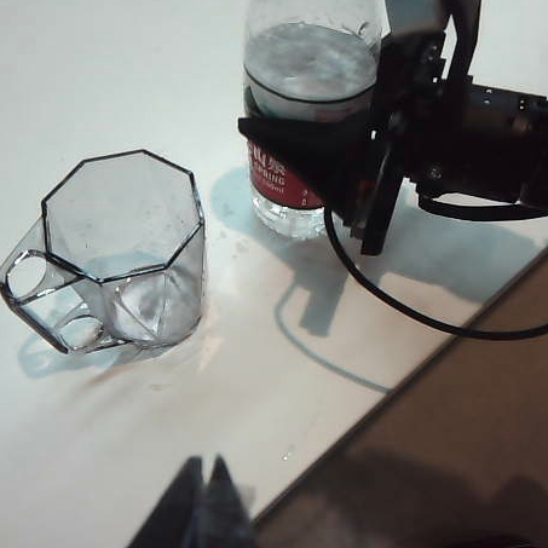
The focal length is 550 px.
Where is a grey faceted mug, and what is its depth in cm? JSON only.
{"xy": [108, 246], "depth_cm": 35.0}
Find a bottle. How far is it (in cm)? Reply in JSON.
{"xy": [312, 39], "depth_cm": 26.5}
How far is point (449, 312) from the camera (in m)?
0.36
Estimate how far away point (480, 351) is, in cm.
103.9
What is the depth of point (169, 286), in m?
0.28
